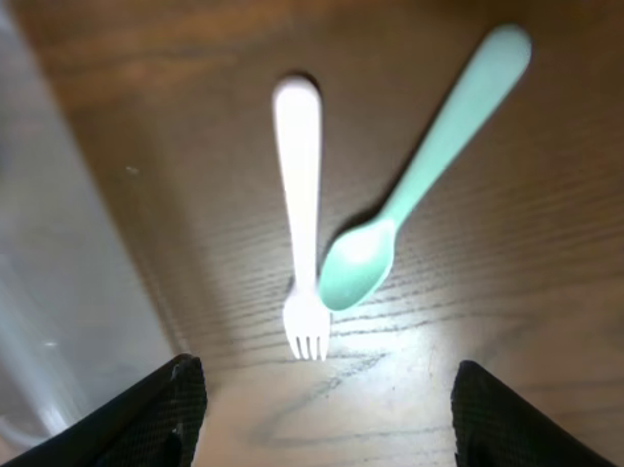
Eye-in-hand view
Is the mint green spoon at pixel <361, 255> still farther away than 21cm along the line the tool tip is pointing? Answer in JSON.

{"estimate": false}

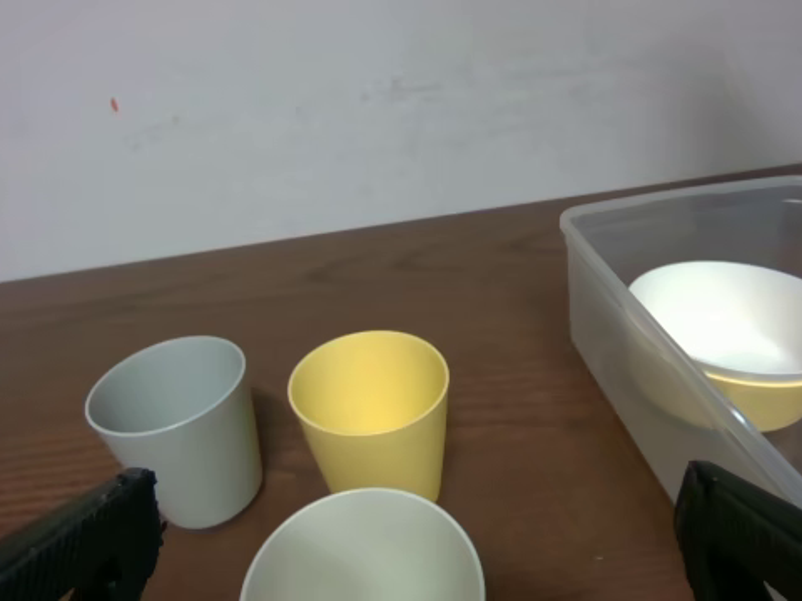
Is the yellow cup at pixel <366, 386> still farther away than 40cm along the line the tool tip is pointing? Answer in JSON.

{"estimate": false}

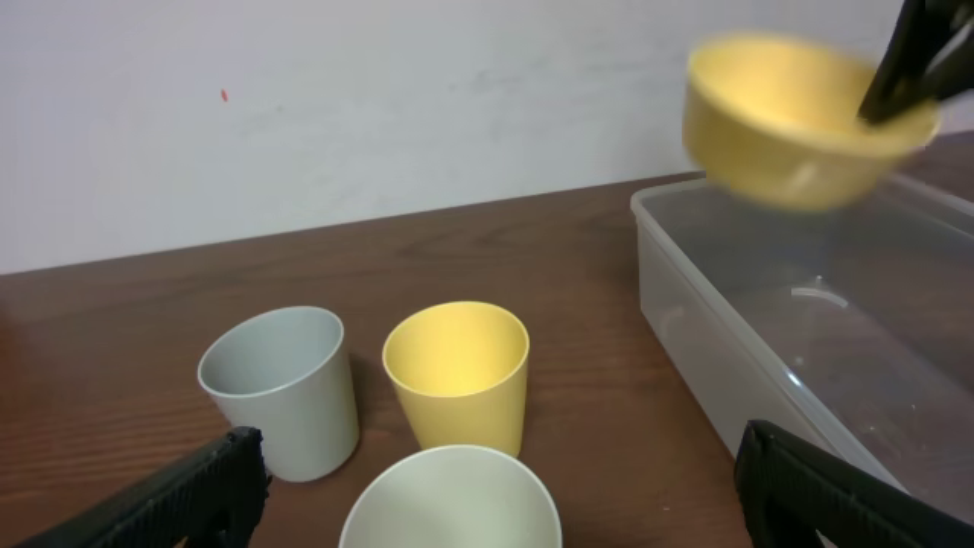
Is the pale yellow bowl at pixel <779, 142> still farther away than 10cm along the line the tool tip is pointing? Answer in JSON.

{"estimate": true}

